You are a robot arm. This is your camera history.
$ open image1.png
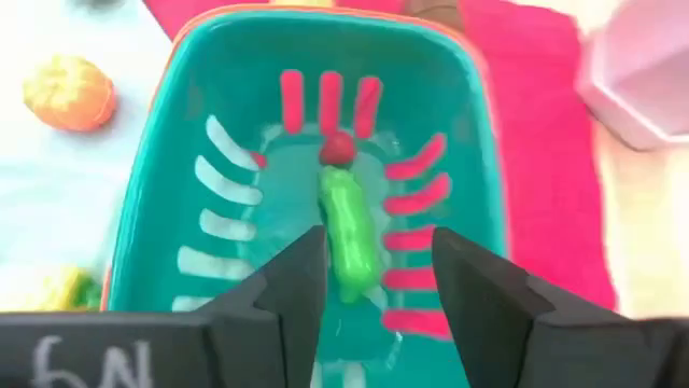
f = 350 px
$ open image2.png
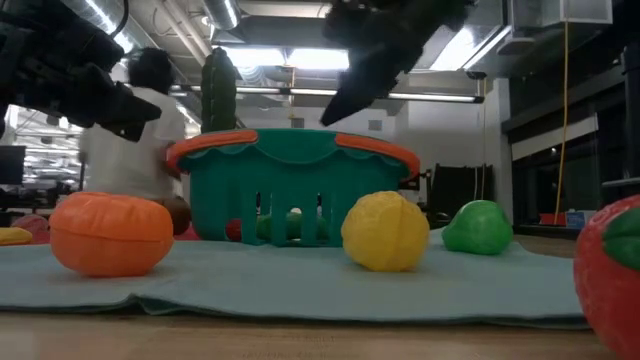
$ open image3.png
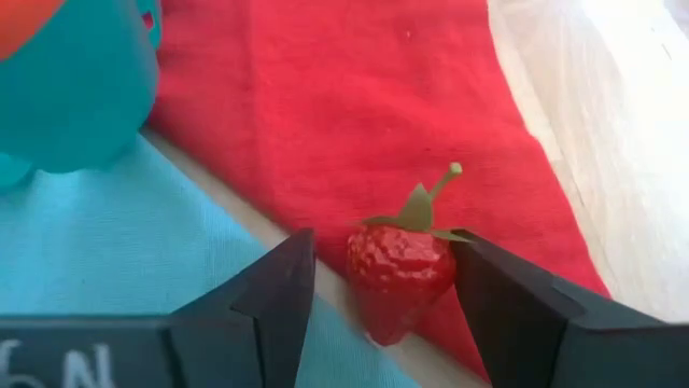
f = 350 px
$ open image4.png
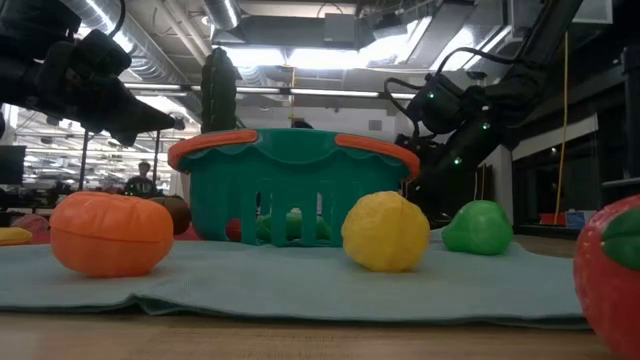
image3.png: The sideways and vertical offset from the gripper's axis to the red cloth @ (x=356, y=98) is 0.006 m left and 0.041 m up.
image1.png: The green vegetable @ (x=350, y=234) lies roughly 0.112 m from the fingertips.
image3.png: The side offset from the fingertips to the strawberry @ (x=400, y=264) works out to 0.005 m right.
